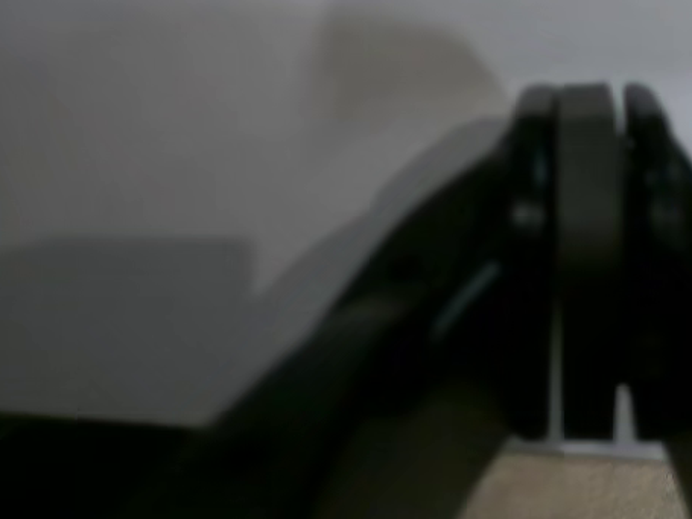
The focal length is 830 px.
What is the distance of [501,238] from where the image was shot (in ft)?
0.297

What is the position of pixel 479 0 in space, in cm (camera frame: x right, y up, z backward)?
(2.0, 3.9, -12.1)

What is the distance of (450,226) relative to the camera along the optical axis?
0.092m

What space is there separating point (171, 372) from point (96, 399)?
1.4cm

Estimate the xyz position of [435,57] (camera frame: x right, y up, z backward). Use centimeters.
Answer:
(1.3, 3.1, -12.4)

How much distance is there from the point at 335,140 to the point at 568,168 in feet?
0.147

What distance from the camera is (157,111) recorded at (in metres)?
0.137

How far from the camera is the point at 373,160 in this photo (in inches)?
5.16

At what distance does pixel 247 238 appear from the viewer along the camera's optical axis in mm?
139

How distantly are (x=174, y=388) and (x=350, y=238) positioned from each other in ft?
0.129

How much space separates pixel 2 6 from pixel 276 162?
47 millimetres

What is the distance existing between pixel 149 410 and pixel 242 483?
0.089m

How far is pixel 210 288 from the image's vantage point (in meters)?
0.143

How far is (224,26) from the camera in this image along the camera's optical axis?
131 mm

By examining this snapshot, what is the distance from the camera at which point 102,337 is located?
151 millimetres

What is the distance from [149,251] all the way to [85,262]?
1.0cm

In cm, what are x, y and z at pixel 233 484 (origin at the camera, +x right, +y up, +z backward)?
(-0.7, -1.6, -6.7)

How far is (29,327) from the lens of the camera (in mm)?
154
